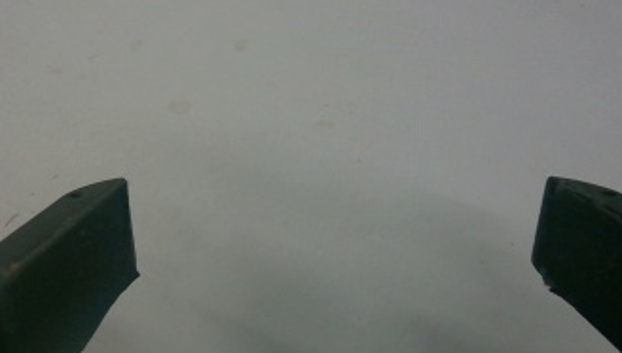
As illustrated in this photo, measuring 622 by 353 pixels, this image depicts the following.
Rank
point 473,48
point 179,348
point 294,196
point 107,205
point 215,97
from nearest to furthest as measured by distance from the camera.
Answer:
point 107,205, point 179,348, point 294,196, point 215,97, point 473,48

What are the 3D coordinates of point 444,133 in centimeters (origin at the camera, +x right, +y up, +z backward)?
(5.1, 1.7, -16.0)

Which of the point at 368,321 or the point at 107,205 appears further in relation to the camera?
the point at 368,321

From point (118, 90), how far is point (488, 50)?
16.3cm

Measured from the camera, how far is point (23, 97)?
0.541 ft

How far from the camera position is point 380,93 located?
171 millimetres

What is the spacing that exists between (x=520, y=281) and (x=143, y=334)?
0.372 ft

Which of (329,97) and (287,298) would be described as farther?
(329,97)

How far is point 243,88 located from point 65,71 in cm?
8.0

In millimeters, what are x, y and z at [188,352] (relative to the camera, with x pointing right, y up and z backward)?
(-34, -49, -115)

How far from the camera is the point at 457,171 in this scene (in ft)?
0.49

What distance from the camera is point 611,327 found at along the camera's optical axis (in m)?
0.08

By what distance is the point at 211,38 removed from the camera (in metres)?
0.19

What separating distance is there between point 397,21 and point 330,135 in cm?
7.8

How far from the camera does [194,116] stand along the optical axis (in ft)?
0.53

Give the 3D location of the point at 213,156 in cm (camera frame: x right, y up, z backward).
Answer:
(-3.6, 0.7, -15.1)

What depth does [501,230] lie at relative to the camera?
139mm

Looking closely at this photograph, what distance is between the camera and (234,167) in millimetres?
149

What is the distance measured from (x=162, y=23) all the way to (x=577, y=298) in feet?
0.63

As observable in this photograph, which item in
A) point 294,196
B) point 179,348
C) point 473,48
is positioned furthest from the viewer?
point 473,48

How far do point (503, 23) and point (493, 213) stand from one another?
107 millimetres

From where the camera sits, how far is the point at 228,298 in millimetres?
123

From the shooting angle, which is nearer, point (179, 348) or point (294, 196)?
point (179, 348)
